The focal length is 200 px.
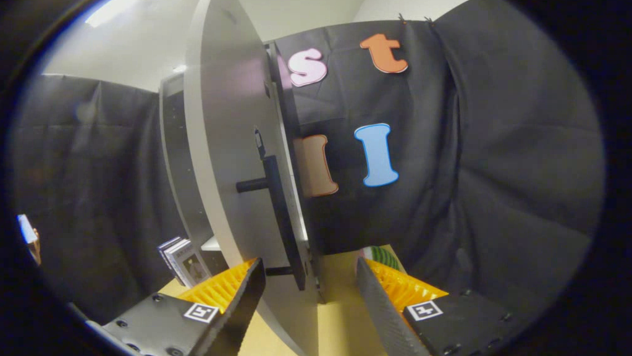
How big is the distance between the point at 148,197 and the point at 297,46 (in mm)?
1240

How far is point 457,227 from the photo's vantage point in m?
0.779

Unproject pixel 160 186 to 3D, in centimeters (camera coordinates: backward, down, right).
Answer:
(-93.0, 5.5, -91.1)

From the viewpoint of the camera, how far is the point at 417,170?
80.9 centimetres

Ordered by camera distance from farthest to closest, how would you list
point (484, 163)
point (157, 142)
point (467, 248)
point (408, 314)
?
point (157, 142)
point (467, 248)
point (484, 163)
point (408, 314)

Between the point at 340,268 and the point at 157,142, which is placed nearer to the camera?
the point at 340,268

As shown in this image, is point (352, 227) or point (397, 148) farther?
point (352, 227)

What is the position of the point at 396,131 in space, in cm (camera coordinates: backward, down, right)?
(-80.3, -22.8, 34.8)

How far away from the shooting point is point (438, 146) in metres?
0.745

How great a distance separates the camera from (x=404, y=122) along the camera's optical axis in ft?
2.572

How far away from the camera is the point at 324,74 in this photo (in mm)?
835

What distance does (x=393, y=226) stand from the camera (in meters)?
0.907

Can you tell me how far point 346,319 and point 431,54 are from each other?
123.5cm

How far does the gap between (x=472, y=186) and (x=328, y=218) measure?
27.93 inches

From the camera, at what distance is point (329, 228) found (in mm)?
1004

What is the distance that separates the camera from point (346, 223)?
97.1 centimetres

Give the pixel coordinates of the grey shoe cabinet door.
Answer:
[230,155]

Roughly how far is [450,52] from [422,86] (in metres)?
0.273
